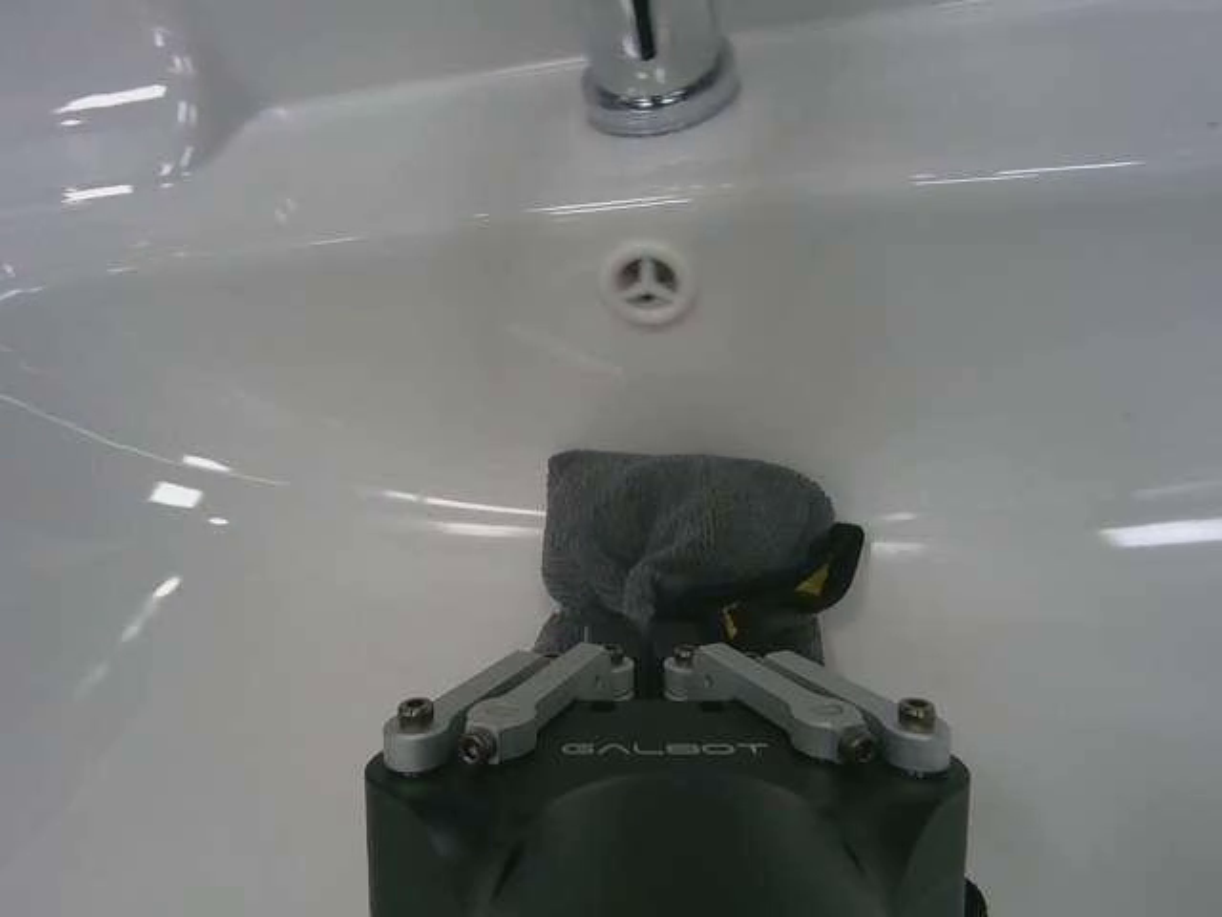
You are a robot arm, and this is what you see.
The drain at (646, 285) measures 26 mm across.
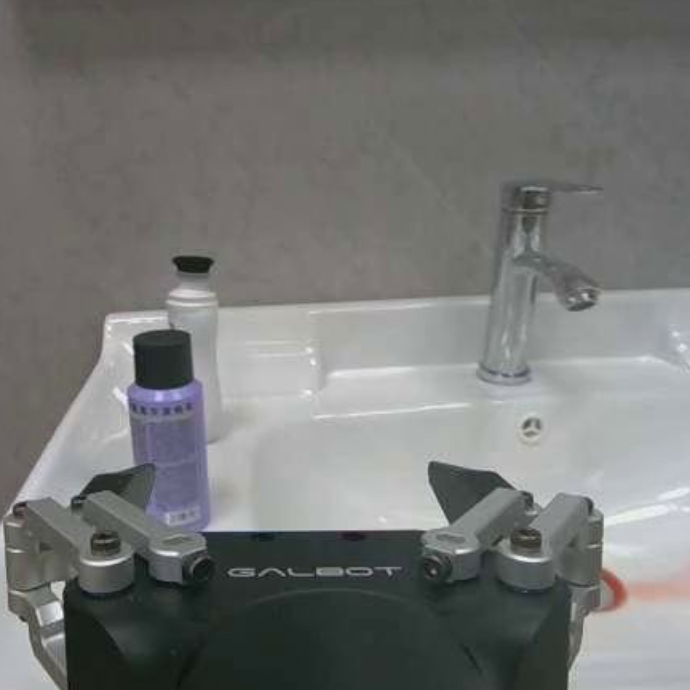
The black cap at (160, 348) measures 31 mm across.
